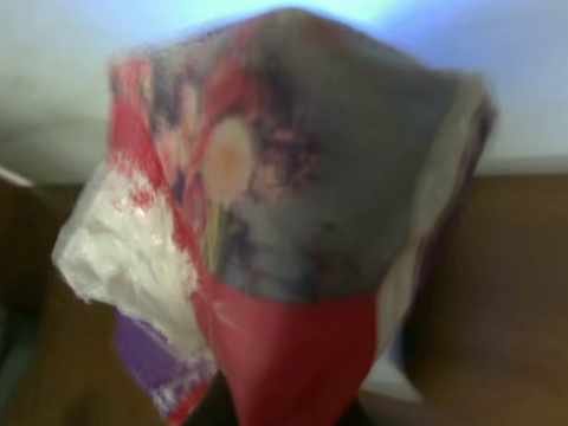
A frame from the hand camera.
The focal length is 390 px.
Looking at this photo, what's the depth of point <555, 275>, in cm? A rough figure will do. 19 cm
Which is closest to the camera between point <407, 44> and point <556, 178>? point <407, 44>
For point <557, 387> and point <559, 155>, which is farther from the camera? point <559, 155>
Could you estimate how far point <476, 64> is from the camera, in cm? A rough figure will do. 17 cm
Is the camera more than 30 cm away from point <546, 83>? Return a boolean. false
